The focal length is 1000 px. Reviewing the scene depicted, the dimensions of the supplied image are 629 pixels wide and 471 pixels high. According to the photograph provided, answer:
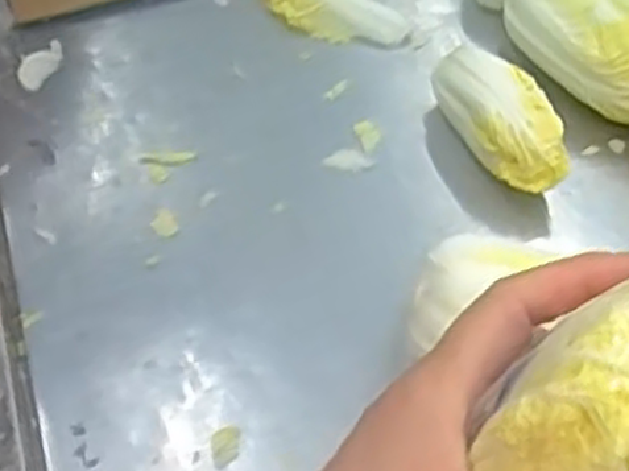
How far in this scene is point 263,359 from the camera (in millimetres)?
556

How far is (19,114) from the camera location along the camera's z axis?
67.7cm

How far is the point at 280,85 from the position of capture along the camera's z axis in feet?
2.236

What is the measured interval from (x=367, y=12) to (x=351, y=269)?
22.0cm

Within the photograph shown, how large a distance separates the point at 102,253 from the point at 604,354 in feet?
1.348

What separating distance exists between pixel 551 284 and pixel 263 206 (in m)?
0.349

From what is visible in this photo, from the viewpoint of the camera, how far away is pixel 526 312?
11.21 inches

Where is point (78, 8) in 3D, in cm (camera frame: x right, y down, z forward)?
(-17.0, -16.3, 72.7)

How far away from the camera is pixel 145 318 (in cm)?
57.2

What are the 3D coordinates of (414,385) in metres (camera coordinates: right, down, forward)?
(0.029, 0.043, 0.286)

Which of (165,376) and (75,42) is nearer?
(165,376)

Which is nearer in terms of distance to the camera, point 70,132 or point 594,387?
point 594,387

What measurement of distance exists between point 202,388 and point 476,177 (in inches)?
8.93

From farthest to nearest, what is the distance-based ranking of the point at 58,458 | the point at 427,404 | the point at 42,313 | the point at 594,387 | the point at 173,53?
1. the point at 173,53
2. the point at 42,313
3. the point at 58,458
4. the point at 427,404
5. the point at 594,387

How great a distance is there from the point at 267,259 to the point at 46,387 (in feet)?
0.477

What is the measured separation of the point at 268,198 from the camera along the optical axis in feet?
2.038

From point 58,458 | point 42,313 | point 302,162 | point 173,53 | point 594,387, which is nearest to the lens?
point 594,387

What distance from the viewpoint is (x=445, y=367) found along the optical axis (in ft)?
0.937

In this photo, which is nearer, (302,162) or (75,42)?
(302,162)

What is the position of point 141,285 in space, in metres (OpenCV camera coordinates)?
(-0.101, 0.029, 0.586)

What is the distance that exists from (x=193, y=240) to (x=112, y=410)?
121 millimetres

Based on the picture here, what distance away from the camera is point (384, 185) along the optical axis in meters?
0.635

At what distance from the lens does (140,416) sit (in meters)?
0.535
